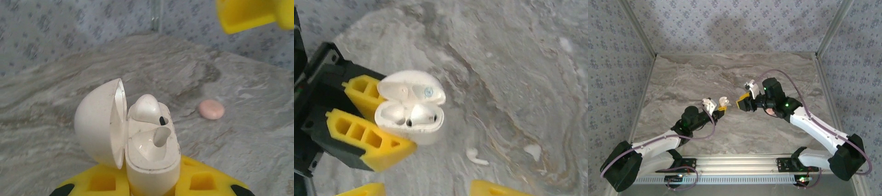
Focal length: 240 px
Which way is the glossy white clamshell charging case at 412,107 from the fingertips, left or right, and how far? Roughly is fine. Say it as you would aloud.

Nine millimetres to the left.

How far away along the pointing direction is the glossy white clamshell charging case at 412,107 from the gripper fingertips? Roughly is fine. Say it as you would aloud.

Seventy-five millimetres.

